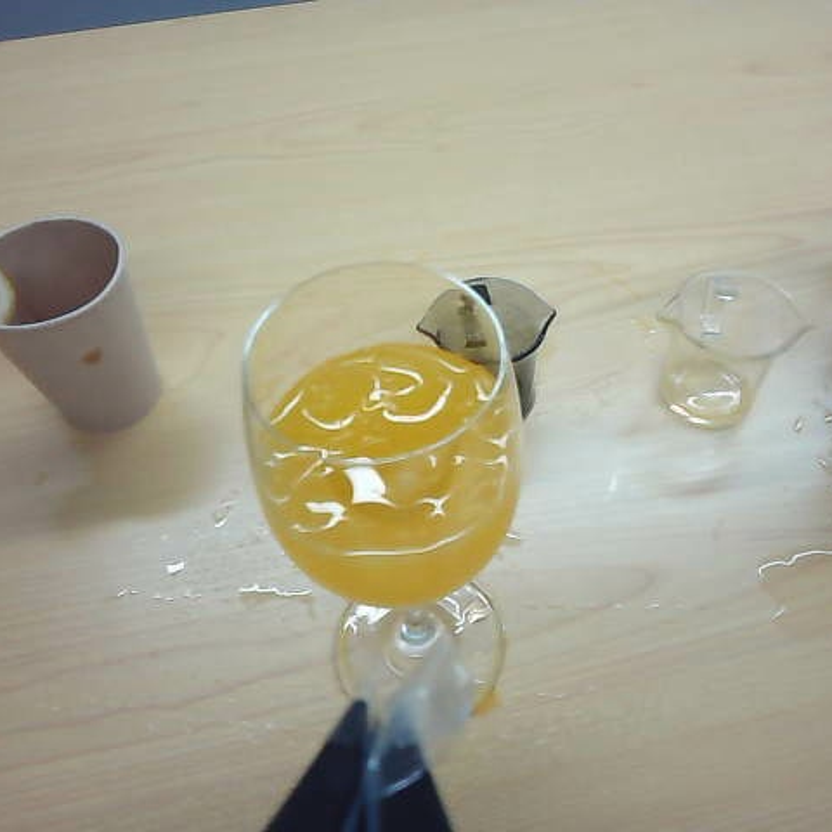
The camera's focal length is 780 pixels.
Which one is more distant from the lens: the measuring cup at (732, 319) or the beige paper cup at (77, 337)? Reply in plain English. Of the pair the measuring cup at (732, 319) and the beige paper cup at (77, 337), the one farther out is the measuring cup.
Report the depth value at the juice at (389, 510). Round it. Reply in plain English. From the viewpoint of this photo, the juice at (389, 510) is 20 centimeters away.
Judging by the image, how wide do you think the measuring cup at (732, 319) is? Round it. Reply in plain English. The measuring cup at (732, 319) measures 7 centimeters across.
Report the point-to-point distance between the beige paper cup at (77, 337) and the measuring cup at (732, 319). Round it. Reply in plain English. The straight-line distance between the beige paper cup at (77, 337) and the measuring cup at (732, 319) is 35 centimeters.
